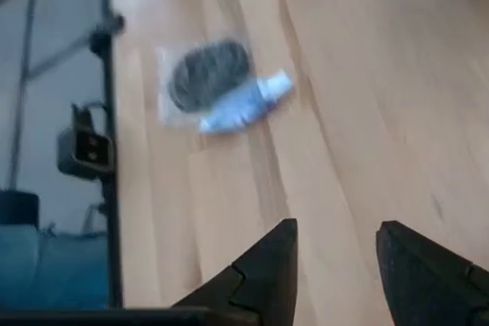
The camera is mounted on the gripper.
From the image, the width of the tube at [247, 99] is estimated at 0.032 m.
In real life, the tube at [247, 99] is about 0.090 m long.
